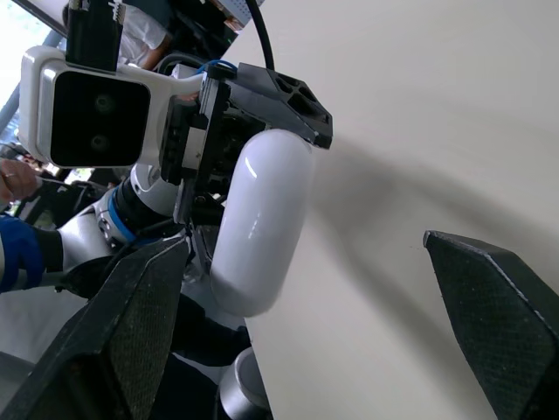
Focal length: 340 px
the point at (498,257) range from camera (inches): 2.8
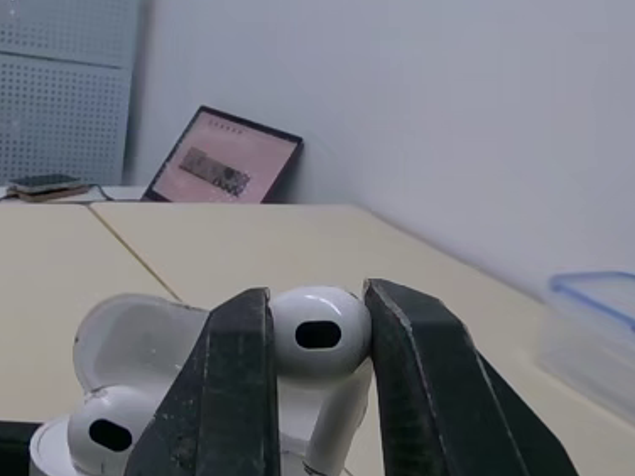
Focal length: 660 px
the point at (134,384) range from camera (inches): 4.3
